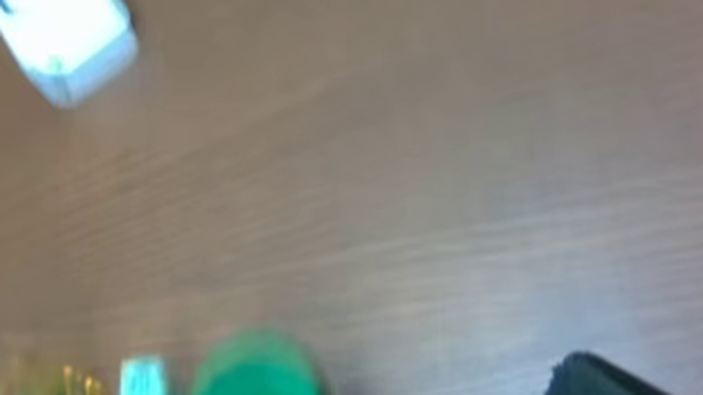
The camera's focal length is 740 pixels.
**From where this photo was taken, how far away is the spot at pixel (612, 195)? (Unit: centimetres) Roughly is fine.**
44

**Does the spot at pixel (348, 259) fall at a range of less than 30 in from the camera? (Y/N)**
Y

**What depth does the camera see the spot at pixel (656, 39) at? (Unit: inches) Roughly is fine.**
18

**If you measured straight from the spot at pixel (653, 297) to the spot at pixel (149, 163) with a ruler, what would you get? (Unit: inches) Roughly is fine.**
13

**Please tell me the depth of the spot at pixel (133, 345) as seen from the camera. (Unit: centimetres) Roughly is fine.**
47

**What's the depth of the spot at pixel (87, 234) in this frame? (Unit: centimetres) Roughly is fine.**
52

